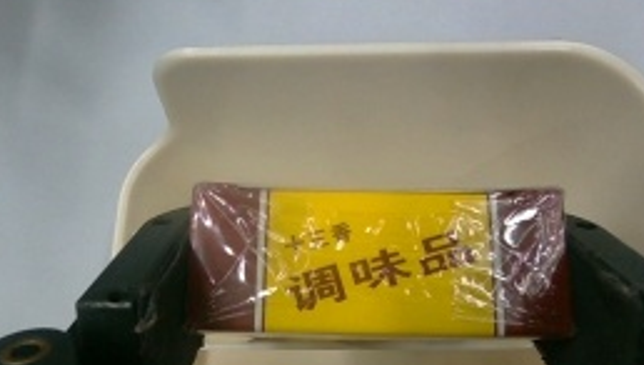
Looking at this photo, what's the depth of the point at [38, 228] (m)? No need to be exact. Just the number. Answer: 0.22
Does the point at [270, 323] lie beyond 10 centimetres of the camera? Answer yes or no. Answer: No
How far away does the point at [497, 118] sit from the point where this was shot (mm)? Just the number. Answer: 151
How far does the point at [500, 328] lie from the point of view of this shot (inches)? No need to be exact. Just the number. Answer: 3
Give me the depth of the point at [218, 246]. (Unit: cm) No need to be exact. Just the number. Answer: 7
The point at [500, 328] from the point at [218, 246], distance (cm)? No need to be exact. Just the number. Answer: 4
